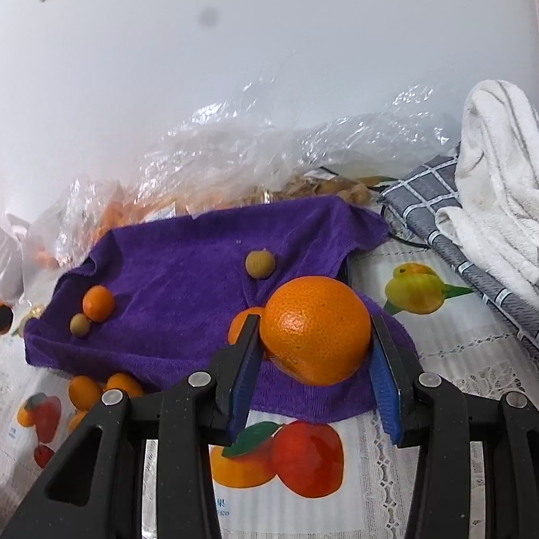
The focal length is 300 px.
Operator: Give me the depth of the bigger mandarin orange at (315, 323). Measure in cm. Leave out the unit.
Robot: 9.5
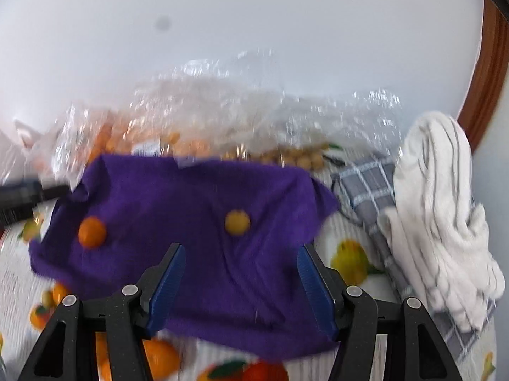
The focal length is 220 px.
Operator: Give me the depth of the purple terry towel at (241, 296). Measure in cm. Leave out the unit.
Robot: 19.7
